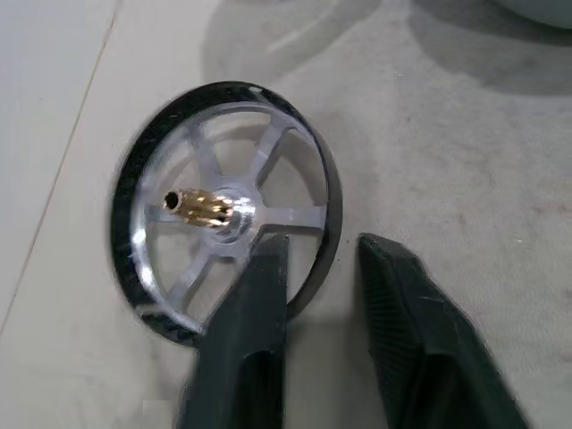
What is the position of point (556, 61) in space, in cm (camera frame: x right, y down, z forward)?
(7.2, -4.2, 9.2)

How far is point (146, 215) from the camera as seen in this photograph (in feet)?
0.435

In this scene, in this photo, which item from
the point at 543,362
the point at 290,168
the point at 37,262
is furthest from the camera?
the point at 37,262

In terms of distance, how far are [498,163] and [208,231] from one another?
88mm

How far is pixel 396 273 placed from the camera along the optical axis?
0.076 metres

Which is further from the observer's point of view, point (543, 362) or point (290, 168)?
point (290, 168)

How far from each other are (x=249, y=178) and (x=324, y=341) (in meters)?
0.056

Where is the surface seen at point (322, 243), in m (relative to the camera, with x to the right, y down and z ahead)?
(0.010, 0.007, 0.100)

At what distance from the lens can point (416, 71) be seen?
0.361ft

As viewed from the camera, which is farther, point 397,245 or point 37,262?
point 37,262

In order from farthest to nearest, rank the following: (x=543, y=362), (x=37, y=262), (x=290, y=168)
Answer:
(x=37, y=262), (x=290, y=168), (x=543, y=362)

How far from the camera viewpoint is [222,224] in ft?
0.363

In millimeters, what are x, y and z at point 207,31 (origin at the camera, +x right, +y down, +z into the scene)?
(-35, -83, 155)

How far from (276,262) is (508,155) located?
2.68 inches

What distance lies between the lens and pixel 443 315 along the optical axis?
6.6 centimetres

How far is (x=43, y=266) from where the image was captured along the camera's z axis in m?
0.178

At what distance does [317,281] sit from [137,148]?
0.085 metres

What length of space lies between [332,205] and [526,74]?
65 mm

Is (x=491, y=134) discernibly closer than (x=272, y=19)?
Yes

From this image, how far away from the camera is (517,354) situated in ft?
0.267

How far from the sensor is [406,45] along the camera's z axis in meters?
0.113

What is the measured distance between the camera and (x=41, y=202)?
0.628ft

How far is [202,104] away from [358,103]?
0.055 metres
